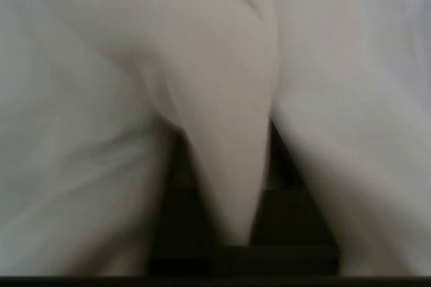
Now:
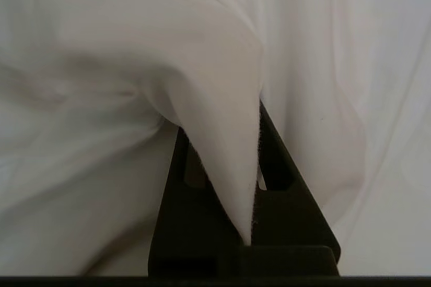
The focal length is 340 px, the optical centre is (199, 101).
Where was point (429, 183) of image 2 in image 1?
out of view
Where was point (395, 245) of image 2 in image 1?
out of view
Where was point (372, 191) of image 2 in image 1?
out of view
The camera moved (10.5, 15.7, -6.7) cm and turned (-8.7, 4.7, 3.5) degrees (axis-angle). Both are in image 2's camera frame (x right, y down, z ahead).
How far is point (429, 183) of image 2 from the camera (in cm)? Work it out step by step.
Match in image 1: out of view, so can't triangulate
Estimated depth: about 40.5 cm
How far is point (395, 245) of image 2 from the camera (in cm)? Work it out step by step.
Match in image 1: out of view, so can't triangulate
Estimated depth: about 34.9 cm
